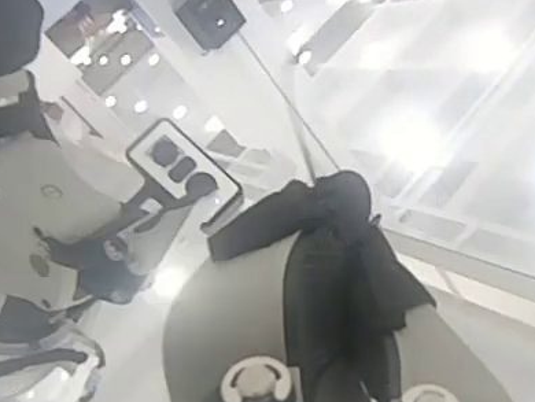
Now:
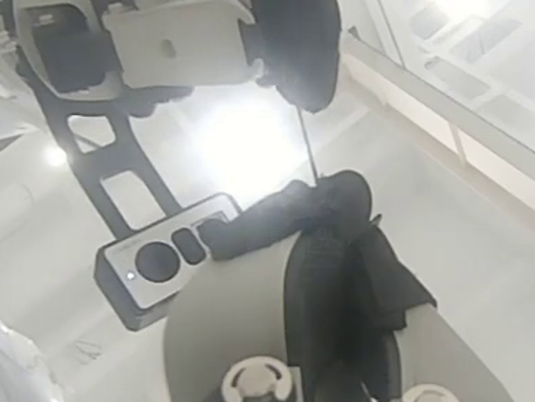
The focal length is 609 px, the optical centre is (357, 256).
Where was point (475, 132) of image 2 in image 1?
[463, 269]
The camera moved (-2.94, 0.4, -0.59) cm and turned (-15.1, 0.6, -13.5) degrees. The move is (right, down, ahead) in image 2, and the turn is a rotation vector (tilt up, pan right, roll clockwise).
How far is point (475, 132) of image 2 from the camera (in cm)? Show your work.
In image 1: (463, 269)
Lens distortion: small
Corrected for the turn = (463, 269) rotated by (15.1, -0.6, 13.5) degrees = (472, 132)
Parallax in x = 472 - 475 = -3 px, too small to triangulate
Estimated depth: about 516.6 cm
